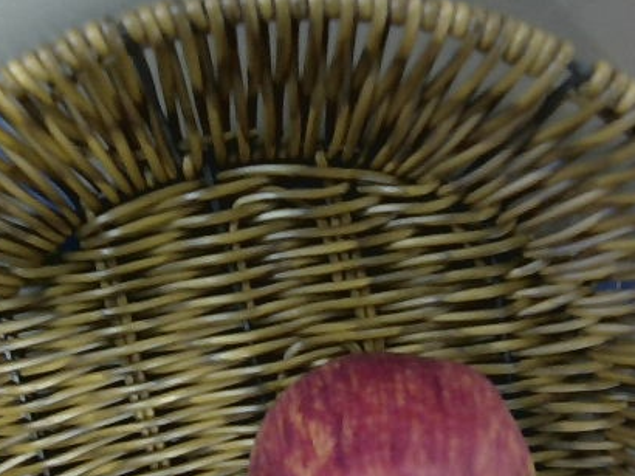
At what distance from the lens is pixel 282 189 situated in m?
0.182

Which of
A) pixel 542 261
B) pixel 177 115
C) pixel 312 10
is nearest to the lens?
pixel 312 10

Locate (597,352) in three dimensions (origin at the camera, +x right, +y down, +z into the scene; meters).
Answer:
(0.074, 0.030, 0.195)

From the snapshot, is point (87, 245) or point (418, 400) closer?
point (418, 400)

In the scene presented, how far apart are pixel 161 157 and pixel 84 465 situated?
0.085 metres

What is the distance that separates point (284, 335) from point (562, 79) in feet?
0.297

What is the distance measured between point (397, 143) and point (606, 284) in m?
0.066

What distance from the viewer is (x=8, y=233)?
6.71 inches

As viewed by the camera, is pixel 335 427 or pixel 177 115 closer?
pixel 335 427

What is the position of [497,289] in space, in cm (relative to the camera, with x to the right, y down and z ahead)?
(4.7, 1.3, 19.1)

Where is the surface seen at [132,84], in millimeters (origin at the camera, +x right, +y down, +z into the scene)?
(-41, -34, 158)

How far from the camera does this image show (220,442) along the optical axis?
19.1cm

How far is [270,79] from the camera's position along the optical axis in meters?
0.165

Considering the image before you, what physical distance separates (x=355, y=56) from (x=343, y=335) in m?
0.071

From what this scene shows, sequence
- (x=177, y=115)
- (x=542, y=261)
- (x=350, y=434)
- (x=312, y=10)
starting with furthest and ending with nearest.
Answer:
(x=542, y=261), (x=177, y=115), (x=312, y=10), (x=350, y=434)

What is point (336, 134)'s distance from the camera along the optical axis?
0.587 ft

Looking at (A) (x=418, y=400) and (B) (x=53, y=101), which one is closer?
(A) (x=418, y=400)

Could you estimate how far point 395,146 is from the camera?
0.593 ft

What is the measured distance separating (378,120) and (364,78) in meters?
0.013

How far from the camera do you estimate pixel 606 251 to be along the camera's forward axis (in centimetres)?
18.3

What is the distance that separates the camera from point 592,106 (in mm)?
160

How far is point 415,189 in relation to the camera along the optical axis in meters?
0.186
